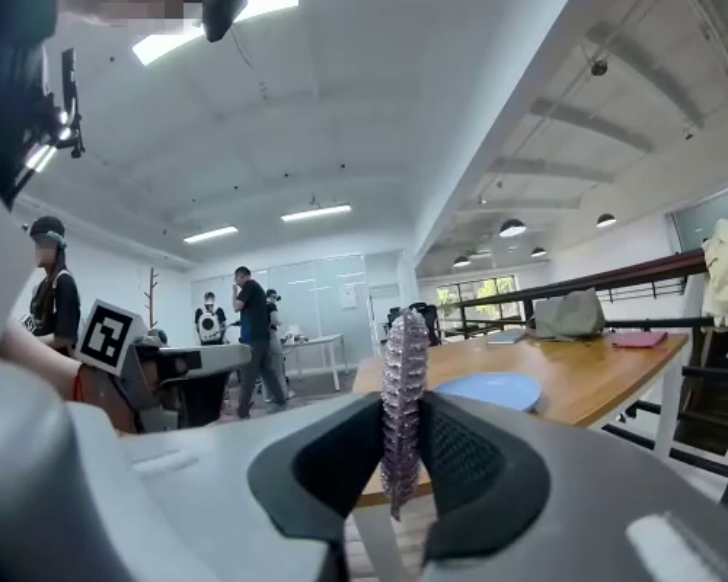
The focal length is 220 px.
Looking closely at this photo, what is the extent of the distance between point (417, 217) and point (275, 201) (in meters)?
3.007

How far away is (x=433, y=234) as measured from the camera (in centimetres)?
330.3

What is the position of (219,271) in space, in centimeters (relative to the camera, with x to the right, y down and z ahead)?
(-337.3, -43.4, 476.5)

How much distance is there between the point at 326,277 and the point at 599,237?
655.4cm

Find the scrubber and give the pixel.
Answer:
(404, 392)

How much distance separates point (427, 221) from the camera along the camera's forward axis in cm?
323.1

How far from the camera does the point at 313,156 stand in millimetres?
3423

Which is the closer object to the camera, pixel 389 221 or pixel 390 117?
pixel 390 117

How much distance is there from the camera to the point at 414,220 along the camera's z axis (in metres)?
4.255

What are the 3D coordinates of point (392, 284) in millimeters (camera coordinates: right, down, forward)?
(618, -143, 4779)

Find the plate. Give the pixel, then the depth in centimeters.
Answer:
[487,389], 44.8 centimeters

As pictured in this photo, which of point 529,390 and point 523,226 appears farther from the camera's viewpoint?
point 523,226

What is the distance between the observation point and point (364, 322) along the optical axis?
4453 millimetres

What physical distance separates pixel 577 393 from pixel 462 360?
508mm

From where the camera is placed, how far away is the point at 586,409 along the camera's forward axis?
0.760ft

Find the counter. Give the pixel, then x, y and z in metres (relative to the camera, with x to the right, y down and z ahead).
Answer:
(593, 370), at (0.535, 0.199, 0.337)

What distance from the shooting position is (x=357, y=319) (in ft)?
14.643

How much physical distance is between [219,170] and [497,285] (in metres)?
7.109

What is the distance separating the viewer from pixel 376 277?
4.794m

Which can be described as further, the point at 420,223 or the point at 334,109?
the point at 420,223
